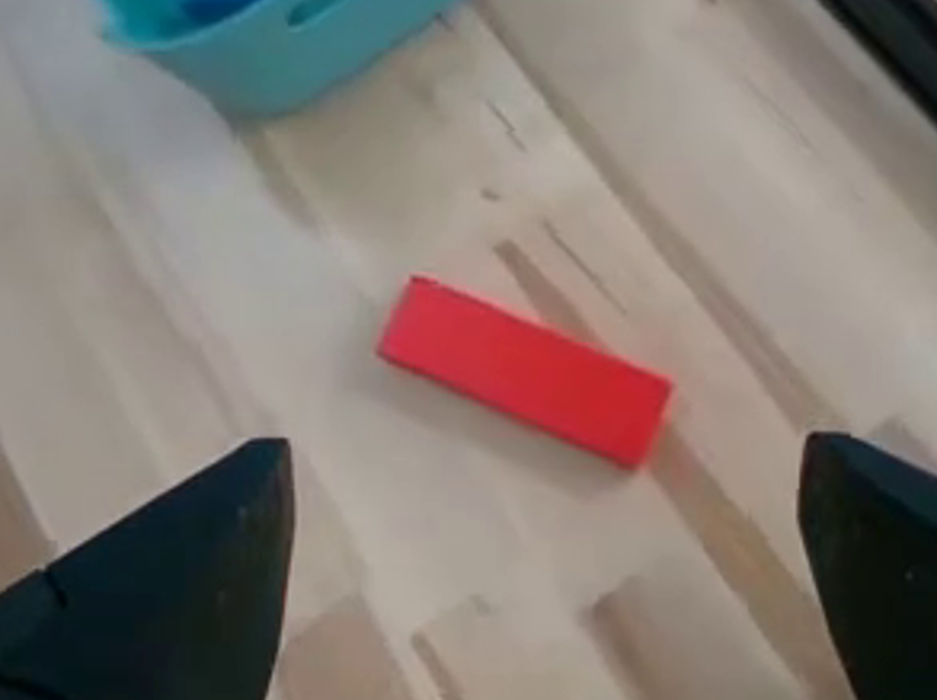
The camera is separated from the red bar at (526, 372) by 32.3 cm.
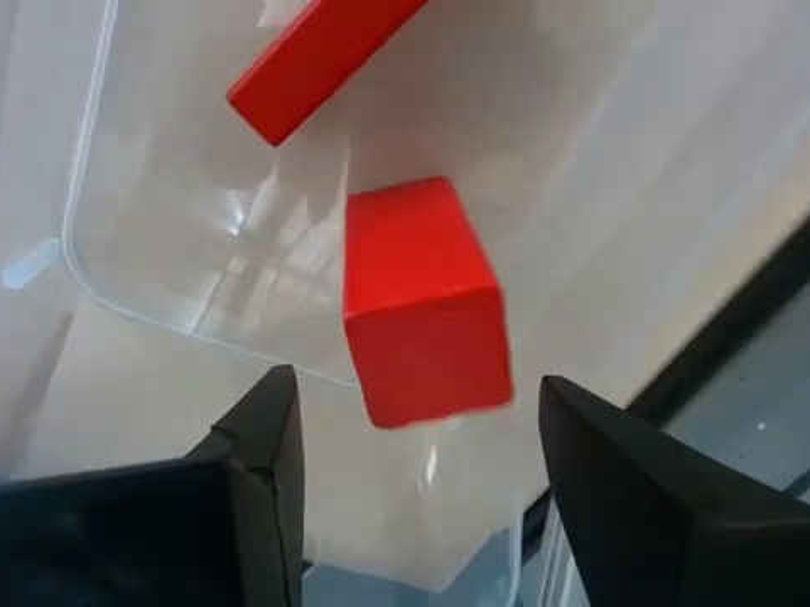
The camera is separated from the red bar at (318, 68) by 11.2 cm.
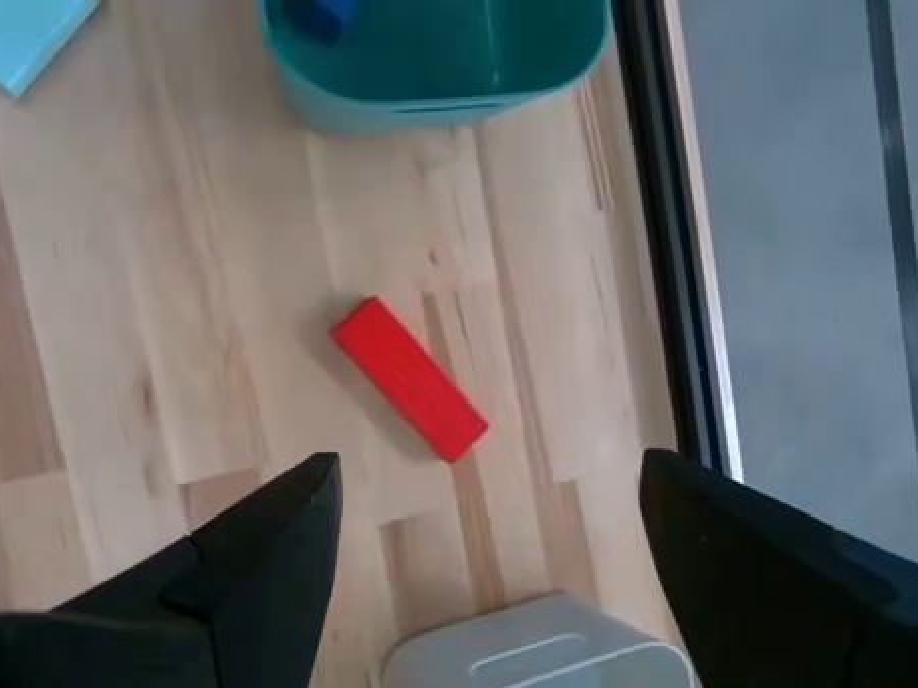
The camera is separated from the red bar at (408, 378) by 32.6 cm.
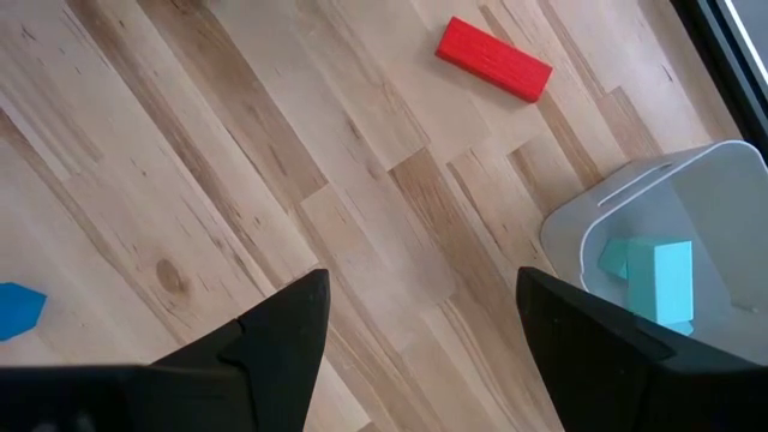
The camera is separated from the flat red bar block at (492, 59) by 30.4 cm.
